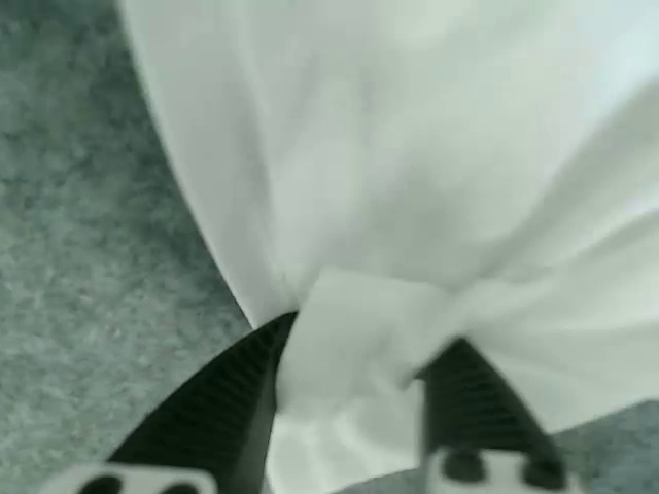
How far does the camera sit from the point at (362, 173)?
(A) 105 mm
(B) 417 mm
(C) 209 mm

A

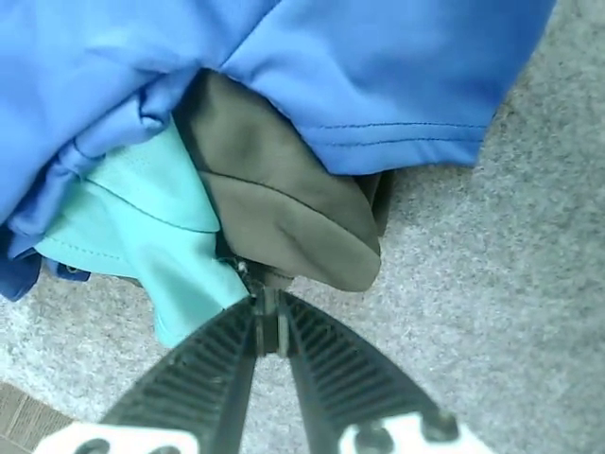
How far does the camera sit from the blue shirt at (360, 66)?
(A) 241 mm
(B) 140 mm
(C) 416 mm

B

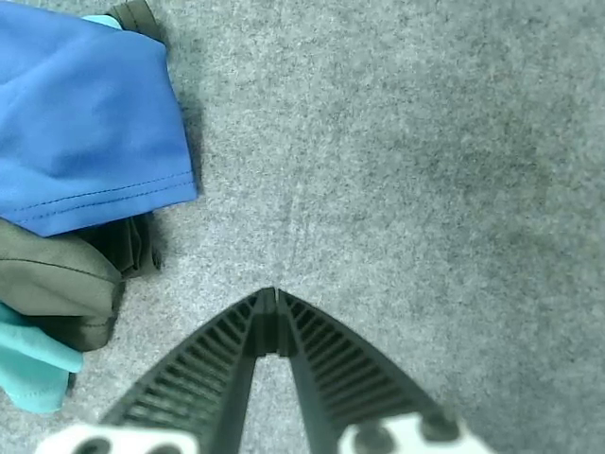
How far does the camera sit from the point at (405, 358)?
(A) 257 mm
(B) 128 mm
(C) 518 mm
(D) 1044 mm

A

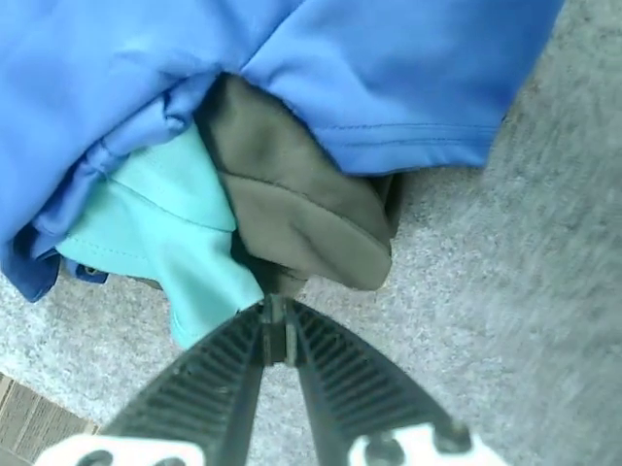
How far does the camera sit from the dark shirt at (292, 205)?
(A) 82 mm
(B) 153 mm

B

